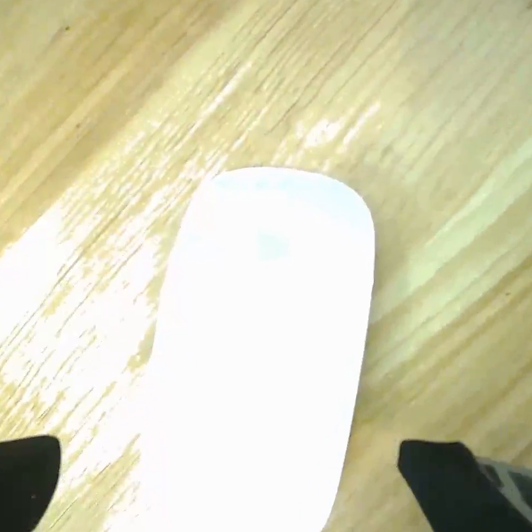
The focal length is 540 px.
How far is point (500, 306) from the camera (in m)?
0.15
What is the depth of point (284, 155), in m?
0.17
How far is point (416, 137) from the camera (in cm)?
15.7
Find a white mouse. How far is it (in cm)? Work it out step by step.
Pixel: (265, 296)
Endpoints: (154, 340), (359, 377)
Apparent span = √((359 − 154)² + (377 − 340)²) = 208 px
Physical span ≈ 6.1 cm
Depth = focal length × physical span ÷ apparent span = 540 × 6.1 ÷ 208 = 15.8 cm
